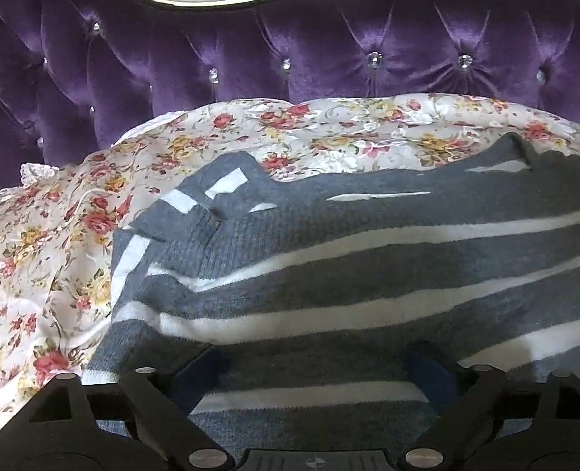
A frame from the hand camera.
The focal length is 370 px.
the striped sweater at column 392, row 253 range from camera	0.168 meters
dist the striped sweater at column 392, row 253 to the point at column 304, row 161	0.141 meters
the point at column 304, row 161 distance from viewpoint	0.286 meters
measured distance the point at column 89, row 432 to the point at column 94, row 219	0.247 meters
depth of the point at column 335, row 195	0.237 meters
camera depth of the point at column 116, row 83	0.417 meters
